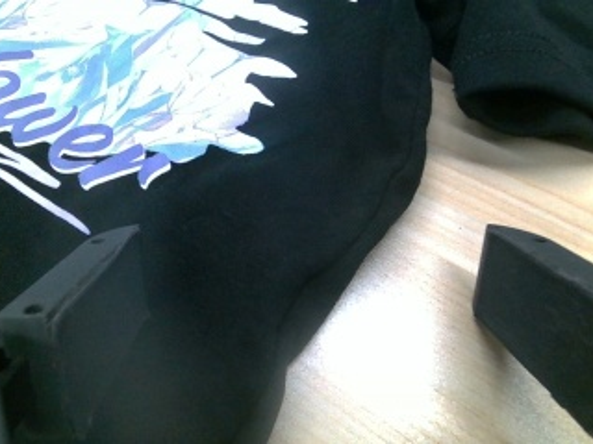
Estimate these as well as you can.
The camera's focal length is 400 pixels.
Work out whether pixel (112,289) or pixel (269,124) is the more distant one. Answer: pixel (269,124)
Does the camera see pixel (102,156) from a shorter distance than pixel (234,372)? Answer yes or no. Answer: no
What's the front-to-back distance from pixel (76,287) to pixel (10,108), relative to the camera? [meters] Digits only. Answer: 0.063
How far is pixel (419,123) from me, looking through this camera? [meters] Digits only. Answer: 0.122
